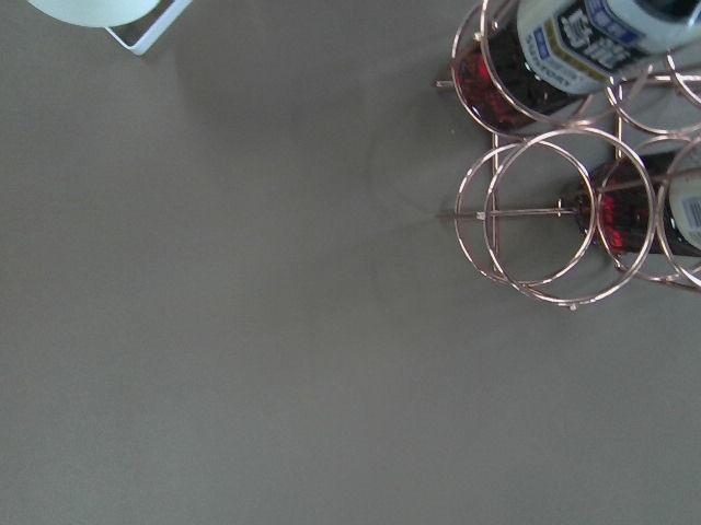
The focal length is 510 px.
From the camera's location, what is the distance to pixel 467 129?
0.365 metres

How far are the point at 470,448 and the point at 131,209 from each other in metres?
0.312

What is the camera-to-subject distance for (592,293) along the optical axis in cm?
38.9

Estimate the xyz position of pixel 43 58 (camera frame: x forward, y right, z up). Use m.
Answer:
(0.336, -0.204, 0.138)

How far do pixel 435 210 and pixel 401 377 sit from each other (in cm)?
12.9

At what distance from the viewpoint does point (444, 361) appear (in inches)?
15.30

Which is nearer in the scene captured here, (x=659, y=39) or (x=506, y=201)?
(x=659, y=39)

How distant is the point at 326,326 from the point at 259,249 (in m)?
0.075

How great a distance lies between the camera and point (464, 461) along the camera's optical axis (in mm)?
403

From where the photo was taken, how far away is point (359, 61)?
353mm

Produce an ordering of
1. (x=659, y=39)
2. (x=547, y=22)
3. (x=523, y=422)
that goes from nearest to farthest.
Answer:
(x=659, y=39) < (x=547, y=22) < (x=523, y=422)

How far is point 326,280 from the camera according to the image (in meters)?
0.373

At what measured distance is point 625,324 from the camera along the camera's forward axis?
39.5cm

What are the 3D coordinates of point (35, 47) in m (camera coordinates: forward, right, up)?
(0.335, -0.208, 0.144)

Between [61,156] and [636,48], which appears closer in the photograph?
[636,48]

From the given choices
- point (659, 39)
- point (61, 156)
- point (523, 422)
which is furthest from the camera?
point (523, 422)

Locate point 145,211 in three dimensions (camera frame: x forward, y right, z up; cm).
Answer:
(35.7, -14.4, 3.8)

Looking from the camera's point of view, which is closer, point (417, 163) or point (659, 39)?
point (659, 39)

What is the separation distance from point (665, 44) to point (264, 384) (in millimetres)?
315

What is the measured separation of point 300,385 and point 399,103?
218 millimetres

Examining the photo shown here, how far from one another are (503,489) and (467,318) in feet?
0.480

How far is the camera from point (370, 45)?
35.2 centimetres

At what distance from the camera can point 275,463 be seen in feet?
1.290
